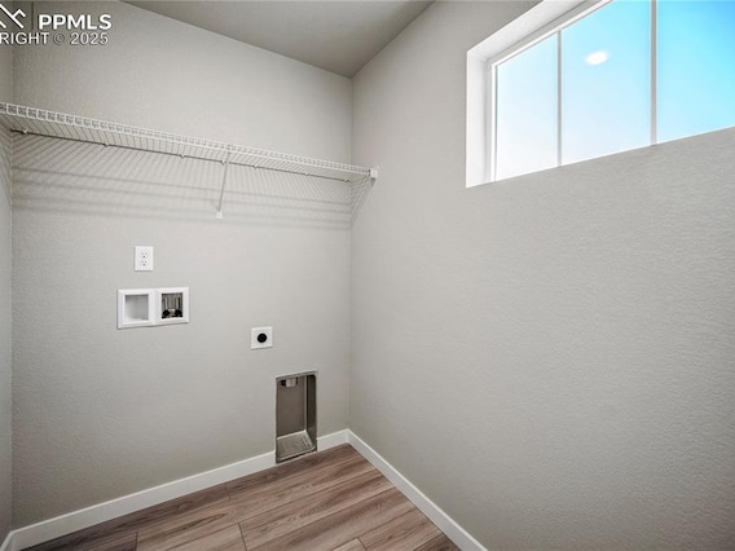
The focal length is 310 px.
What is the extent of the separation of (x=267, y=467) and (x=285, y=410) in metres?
0.35

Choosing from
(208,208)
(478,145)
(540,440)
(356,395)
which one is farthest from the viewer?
(356,395)

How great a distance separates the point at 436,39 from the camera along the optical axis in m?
1.60

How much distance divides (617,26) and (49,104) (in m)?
2.37

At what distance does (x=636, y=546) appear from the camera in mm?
953

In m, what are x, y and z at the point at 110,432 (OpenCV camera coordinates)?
(-1.33, 0.81, 1.60)

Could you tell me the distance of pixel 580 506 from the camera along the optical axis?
1.08 metres

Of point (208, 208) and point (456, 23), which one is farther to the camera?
point (208, 208)

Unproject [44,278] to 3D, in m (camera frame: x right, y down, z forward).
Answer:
(-1.52, 0.02, 1.44)

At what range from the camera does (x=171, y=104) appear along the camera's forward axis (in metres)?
1.71

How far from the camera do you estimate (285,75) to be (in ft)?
6.71

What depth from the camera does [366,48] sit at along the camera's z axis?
1.98 metres

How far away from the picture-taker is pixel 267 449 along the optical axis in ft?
6.68

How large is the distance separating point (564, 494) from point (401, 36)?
2.35 metres

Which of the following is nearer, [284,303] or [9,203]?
[9,203]

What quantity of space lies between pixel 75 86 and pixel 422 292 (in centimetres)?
200

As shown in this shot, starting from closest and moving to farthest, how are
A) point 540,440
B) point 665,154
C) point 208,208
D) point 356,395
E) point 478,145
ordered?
1. point 665,154
2. point 540,440
3. point 478,145
4. point 208,208
5. point 356,395

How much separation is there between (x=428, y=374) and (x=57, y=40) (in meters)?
2.44

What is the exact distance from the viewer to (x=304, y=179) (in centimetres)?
212

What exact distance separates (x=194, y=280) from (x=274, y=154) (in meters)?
0.85

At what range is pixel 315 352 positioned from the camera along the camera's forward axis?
2.21 metres

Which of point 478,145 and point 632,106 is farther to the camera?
point 478,145

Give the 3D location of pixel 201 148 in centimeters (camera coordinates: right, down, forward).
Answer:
(-94, -72, 175)
